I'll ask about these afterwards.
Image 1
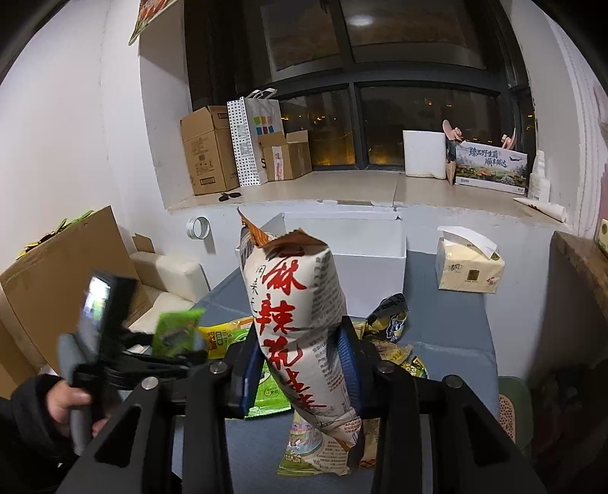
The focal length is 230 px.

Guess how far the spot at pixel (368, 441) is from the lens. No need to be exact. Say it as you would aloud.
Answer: Seven inches.
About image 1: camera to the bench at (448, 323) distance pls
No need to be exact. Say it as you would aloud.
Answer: Thirteen inches.
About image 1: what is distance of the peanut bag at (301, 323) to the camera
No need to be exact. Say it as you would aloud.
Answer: Three inches.
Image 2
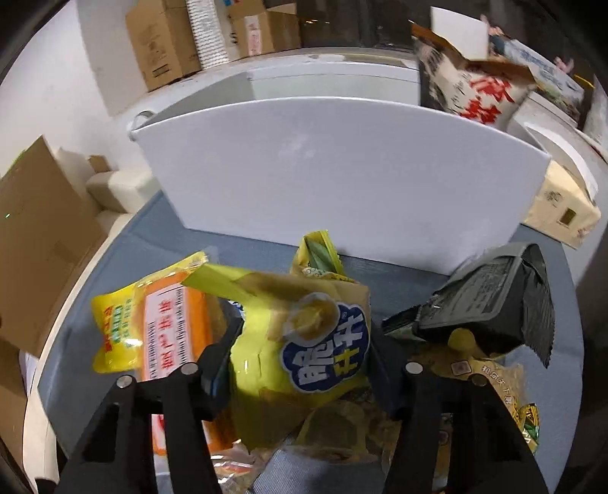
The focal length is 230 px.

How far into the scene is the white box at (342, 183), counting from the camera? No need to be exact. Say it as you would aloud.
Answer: Five inches.
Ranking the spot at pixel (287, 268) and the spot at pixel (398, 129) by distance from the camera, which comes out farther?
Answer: The spot at pixel (287, 268).
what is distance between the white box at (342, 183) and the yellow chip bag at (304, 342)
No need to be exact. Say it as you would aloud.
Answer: Four inches.
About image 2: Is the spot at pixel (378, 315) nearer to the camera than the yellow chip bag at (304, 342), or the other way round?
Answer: The yellow chip bag at (304, 342).
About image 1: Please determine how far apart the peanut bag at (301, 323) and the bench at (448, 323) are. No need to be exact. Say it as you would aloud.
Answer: Fourteen inches.
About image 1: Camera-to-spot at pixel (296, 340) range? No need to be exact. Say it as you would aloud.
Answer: Four inches.
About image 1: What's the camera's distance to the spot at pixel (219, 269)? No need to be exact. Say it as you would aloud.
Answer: Thirty-six inches.
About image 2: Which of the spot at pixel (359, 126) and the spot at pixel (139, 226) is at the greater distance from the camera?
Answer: The spot at pixel (139, 226).
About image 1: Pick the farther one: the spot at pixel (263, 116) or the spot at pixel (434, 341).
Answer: The spot at pixel (263, 116).
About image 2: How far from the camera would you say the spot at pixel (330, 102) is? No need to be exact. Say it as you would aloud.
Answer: Three inches.
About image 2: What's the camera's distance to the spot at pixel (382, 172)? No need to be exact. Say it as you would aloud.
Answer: Four inches.
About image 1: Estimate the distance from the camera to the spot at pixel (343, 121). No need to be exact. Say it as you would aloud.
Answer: Thirty-six inches.
